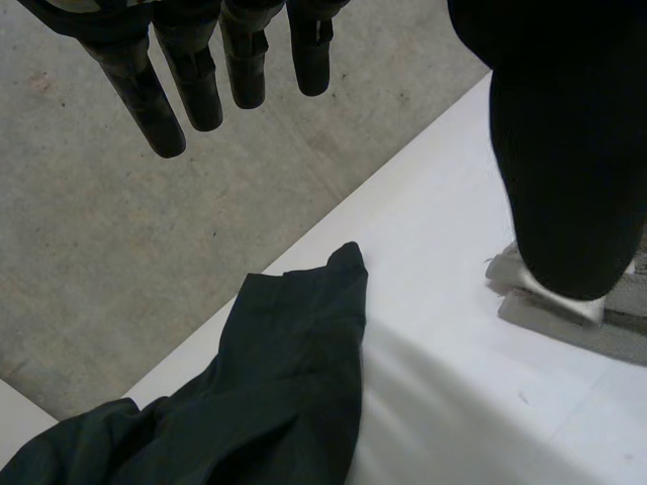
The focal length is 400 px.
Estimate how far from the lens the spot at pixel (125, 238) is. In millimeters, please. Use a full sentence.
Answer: The camera is separated from the spot at pixel (125, 238) by 601 mm.
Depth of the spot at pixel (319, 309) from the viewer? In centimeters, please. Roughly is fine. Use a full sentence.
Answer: The spot at pixel (319, 309) has a depth from the camera of 38 cm.
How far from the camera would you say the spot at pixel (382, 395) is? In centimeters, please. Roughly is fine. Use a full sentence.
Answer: The spot at pixel (382, 395) lies at roughly 26 cm from the camera.
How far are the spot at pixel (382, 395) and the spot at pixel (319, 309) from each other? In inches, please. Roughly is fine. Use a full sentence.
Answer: The vector from the spot at pixel (382, 395) to the spot at pixel (319, 309) has a length of 5 in.
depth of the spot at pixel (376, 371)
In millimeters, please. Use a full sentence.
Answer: The estimated depth of the spot at pixel (376, 371) from the camera is 286 mm.
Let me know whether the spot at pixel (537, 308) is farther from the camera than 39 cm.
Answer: No
